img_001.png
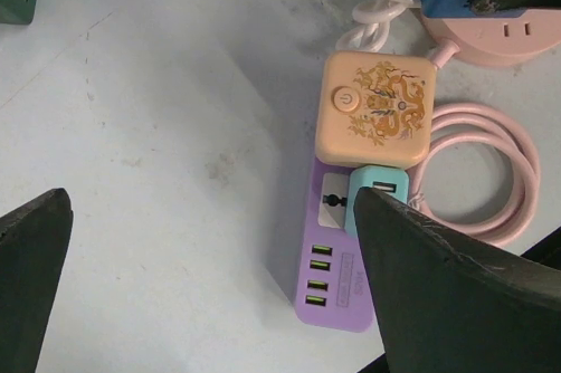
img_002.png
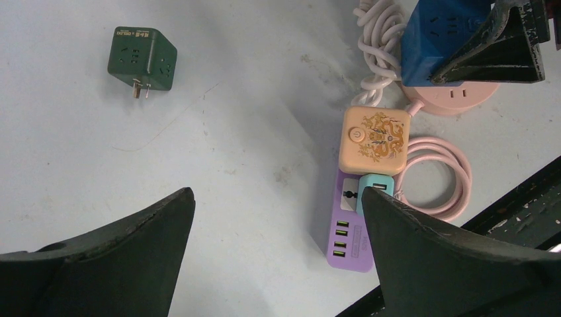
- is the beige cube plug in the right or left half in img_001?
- right
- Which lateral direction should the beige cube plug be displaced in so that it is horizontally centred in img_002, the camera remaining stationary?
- left
